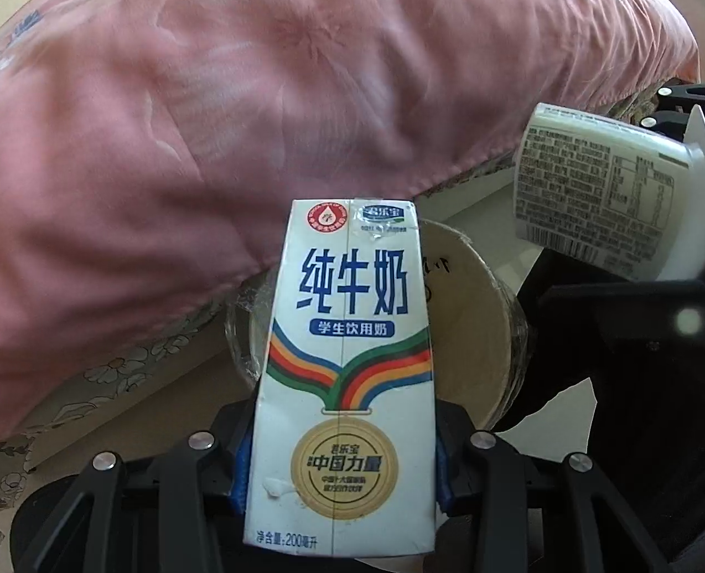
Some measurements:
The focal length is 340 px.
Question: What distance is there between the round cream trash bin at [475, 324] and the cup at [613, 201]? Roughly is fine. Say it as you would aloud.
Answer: Twenty-nine centimetres.

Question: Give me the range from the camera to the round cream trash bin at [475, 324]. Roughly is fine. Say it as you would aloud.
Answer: Thirty-four centimetres.

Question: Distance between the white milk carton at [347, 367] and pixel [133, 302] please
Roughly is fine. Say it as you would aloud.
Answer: Twelve centimetres.

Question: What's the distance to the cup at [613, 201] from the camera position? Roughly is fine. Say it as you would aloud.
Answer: Seven centimetres.

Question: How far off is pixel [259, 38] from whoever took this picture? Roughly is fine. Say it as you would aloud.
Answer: Eleven centimetres.

